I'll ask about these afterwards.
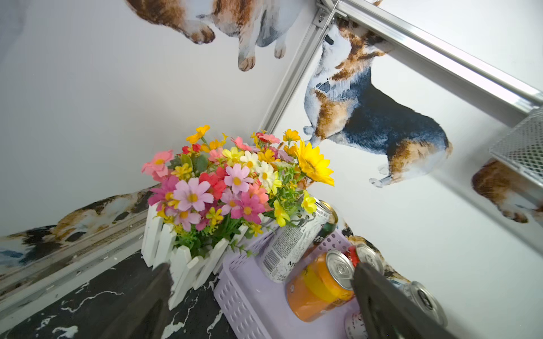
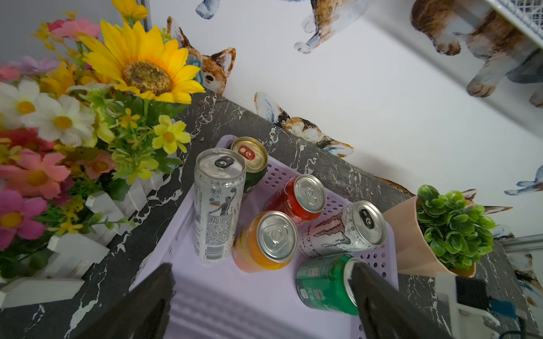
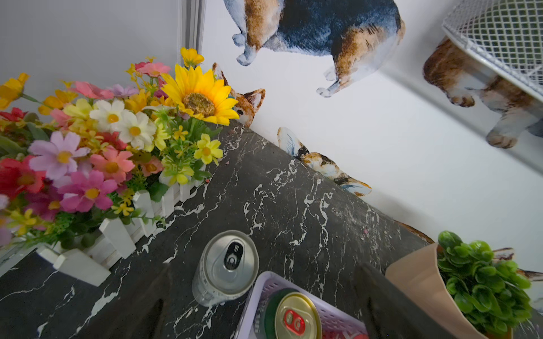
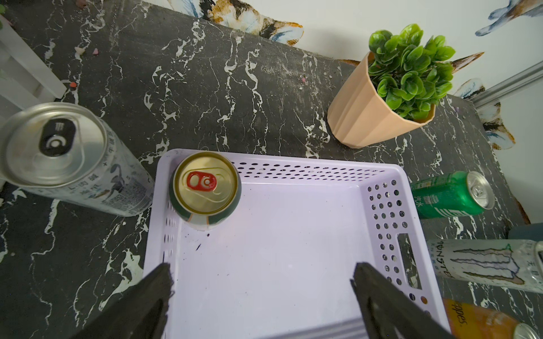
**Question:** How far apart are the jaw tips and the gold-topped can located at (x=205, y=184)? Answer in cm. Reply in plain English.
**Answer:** About 9.4 centimetres straight-line.

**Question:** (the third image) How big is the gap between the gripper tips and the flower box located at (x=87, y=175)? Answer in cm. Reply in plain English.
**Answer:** roughly 14.9 centimetres

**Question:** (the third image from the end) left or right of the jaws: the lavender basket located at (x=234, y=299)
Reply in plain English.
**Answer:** Confirmed: left.

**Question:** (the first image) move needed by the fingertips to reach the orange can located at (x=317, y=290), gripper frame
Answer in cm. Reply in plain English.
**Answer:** 7.6 centimetres right, 19.2 centimetres down and 10.9 centimetres forward, relative to the hand.

